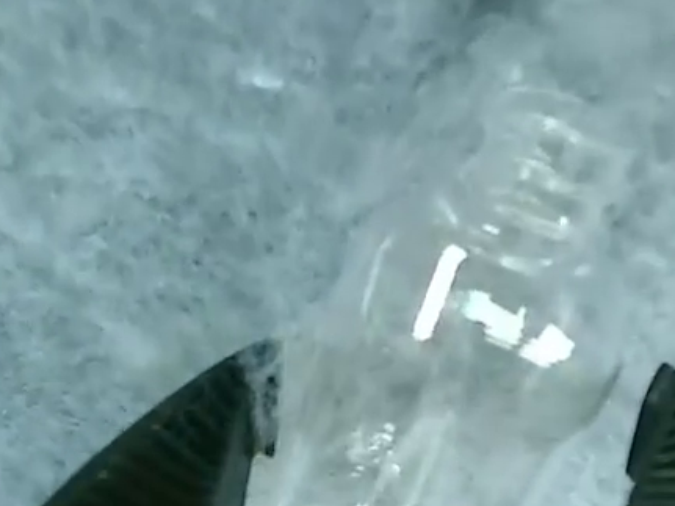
Pixel (64, 207) is more remote from the camera than pixel (481, 16) by 2.3 cm.
As the crow flies, pixel (580, 268) to pixel (77, 18) is 9.0 cm.
How much farther pixel (354, 329) is than pixel (77, 18) from the camera: 2.1 cm.
The distance separating pixel (202, 318) and pixel (64, 207) is roughly 3.2 cm.
